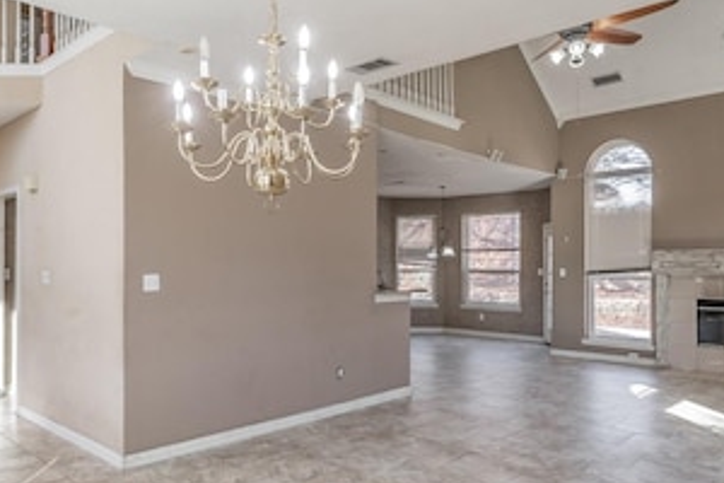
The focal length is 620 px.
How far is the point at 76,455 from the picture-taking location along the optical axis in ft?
13.4

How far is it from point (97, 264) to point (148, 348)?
698 millimetres

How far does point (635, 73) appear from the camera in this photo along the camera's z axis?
8.15m

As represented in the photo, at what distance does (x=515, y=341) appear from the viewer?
1036 cm

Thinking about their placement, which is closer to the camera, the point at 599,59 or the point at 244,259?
the point at 244,259

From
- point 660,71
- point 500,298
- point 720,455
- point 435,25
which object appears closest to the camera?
point 435,25

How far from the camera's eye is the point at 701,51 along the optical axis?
7.59 metres

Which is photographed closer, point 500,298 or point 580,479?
point 580,479

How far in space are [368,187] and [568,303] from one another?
4527 mm

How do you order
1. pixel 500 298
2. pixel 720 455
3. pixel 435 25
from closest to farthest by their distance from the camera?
pixel 435 25, pixel 720 455, pixel 500 298

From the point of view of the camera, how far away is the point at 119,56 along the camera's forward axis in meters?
4.03

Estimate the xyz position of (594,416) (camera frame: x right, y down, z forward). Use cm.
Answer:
(198, 151, 541)

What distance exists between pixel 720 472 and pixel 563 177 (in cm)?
559

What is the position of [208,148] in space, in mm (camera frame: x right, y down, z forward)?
(-1138, -674, 4488)

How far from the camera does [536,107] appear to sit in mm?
8708

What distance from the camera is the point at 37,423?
475cm

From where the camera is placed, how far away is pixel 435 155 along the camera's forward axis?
737cm

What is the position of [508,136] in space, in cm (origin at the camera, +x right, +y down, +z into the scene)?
(181, -132, 801)

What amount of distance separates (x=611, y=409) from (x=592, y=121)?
4586 mm

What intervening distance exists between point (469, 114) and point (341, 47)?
390 cm

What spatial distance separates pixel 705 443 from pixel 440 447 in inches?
78.2

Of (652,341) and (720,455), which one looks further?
(652,341)

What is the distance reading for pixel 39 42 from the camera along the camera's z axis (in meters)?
5.18
